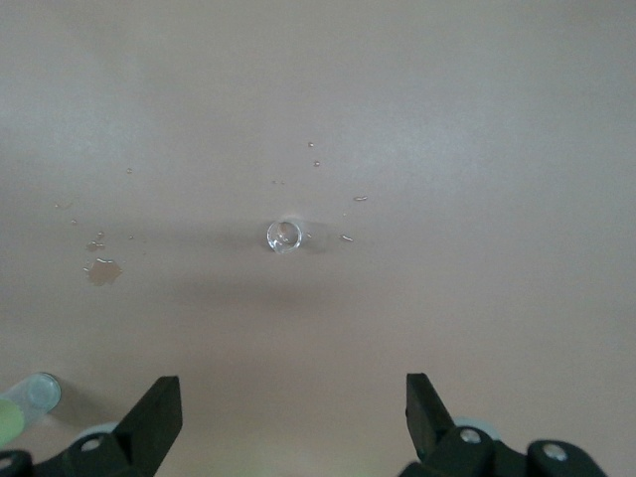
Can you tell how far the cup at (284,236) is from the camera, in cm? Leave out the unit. 62.6
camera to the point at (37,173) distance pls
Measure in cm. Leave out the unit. 63.7
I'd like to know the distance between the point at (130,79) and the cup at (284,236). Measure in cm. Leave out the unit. 34.7
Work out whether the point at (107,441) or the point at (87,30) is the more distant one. point at (87,30)
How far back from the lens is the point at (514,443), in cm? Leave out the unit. 65.7
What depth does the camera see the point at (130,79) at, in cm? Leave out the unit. 60.4
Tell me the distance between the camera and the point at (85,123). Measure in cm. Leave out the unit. 61.9
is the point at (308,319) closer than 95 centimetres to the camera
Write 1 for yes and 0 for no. 1
